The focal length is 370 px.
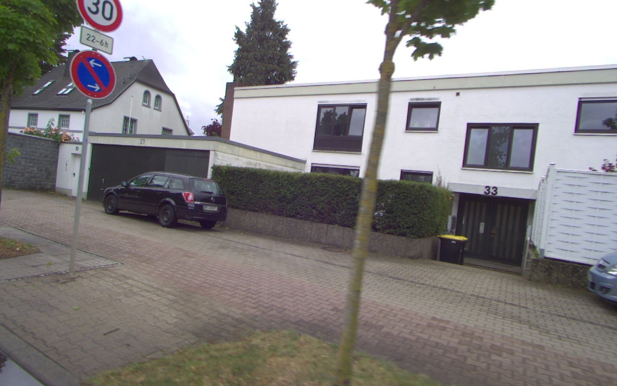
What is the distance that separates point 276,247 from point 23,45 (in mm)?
6001

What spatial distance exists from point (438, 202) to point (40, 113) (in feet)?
102

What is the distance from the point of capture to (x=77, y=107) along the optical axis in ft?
87.6

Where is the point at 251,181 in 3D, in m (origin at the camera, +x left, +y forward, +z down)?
(1.82, 11.55, -0.34)

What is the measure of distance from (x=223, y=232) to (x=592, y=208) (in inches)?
344

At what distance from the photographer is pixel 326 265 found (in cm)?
735

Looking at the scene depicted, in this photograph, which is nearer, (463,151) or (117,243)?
(117,243)

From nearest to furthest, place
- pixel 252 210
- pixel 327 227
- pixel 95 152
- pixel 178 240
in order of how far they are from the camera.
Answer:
pixel 178 240 < pixel 327 227 < pixel 252 210 < pixel 95 152

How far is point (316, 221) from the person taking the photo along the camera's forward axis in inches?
416

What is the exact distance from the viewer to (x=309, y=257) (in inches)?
314

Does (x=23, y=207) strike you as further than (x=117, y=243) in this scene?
Yes

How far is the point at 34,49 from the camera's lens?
5.02m

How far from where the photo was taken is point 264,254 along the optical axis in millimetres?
7649

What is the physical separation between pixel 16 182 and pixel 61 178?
5.81 ft

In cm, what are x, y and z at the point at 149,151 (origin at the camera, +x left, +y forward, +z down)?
(641, 1455, -159)

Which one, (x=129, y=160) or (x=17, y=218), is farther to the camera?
(x=129, y=160)

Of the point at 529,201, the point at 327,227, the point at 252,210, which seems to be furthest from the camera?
the point at 529,201

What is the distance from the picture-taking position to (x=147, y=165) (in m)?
14.4

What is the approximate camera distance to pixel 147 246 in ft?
23.6

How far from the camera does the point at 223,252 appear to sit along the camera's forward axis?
7.45 meters

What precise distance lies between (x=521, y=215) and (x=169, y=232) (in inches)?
467

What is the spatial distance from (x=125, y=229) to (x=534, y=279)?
30.9ft

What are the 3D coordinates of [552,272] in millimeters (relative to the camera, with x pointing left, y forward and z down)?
(-5031, 7646, 1584)
